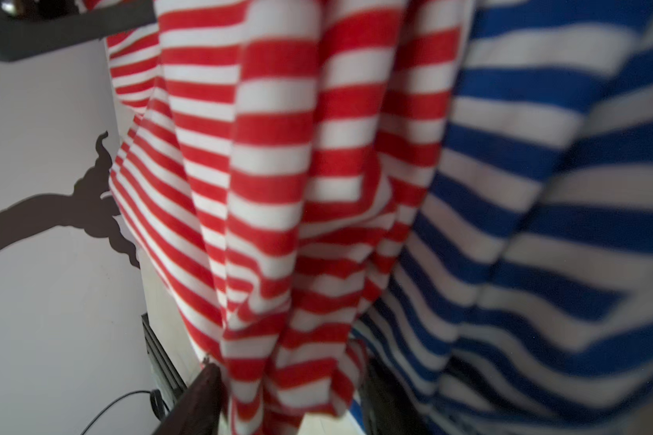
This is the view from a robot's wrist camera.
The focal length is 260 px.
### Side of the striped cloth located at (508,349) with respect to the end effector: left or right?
right

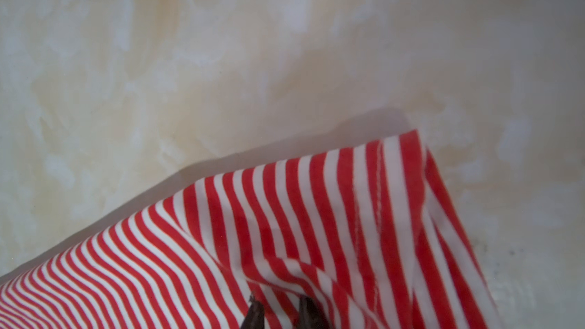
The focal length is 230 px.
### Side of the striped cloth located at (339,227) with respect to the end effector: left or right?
right

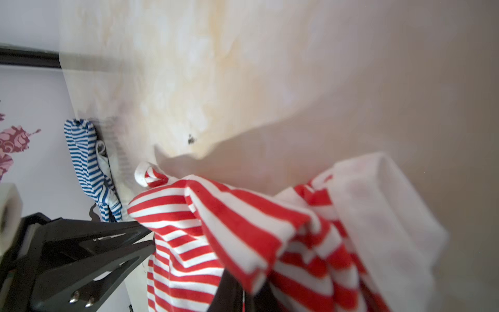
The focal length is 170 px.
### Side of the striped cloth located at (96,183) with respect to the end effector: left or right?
left

